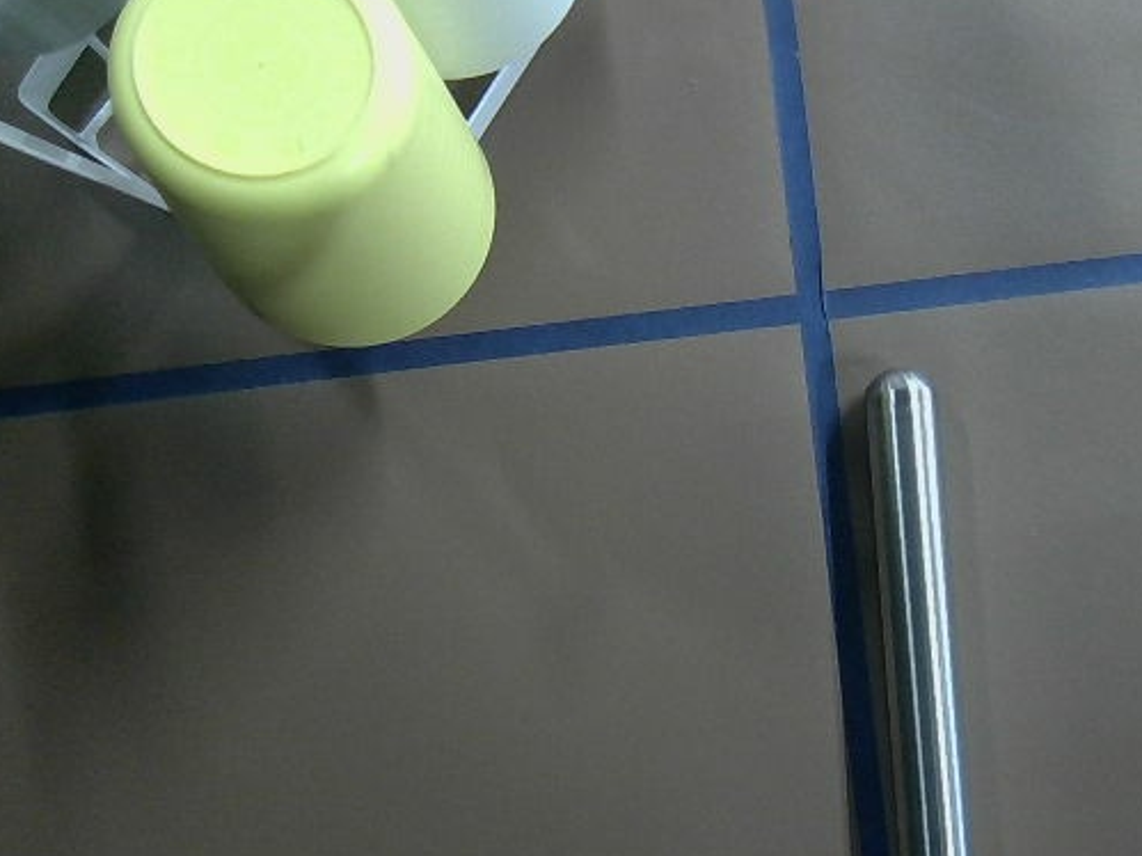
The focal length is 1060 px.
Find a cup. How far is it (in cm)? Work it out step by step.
Location: (287, 113)
Edges: (181, 219), (425, 57)
Size in the image = sqrt((425 - 181)^2 + (219 - 57)^2) = 293 px
Physical size ≈ 5.8 cm
Depth = focal length * physical size / size in the image = 1060 * 5.8 / 293 = 21.0 cm
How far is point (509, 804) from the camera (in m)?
0.360
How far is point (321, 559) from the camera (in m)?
0.358
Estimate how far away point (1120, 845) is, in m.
0.360
